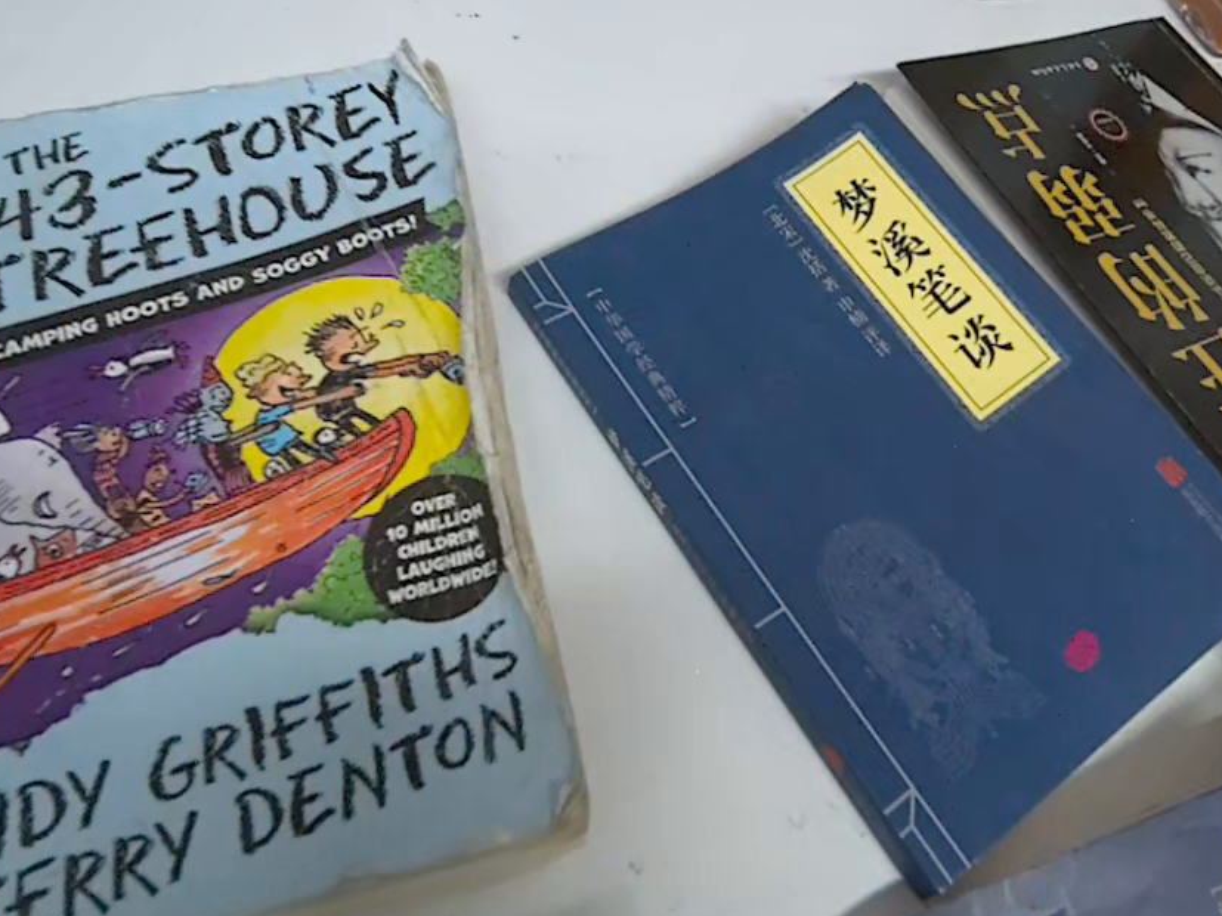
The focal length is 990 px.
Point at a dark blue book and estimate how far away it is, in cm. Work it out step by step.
Pixel: (956, 523)
Edges: (723, 171), (1109, 735)
Span in pixels = sqrt((1109 - 723)^2 + (735 - 171)^2) = 683 px
True span ≈ 18.8 cm
Depth = focal length * true span / span in pixels = 990 * 18.8 / 683 = 27.3 cm
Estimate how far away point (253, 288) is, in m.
0.247
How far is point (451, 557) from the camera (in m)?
0.218
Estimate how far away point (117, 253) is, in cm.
24.6
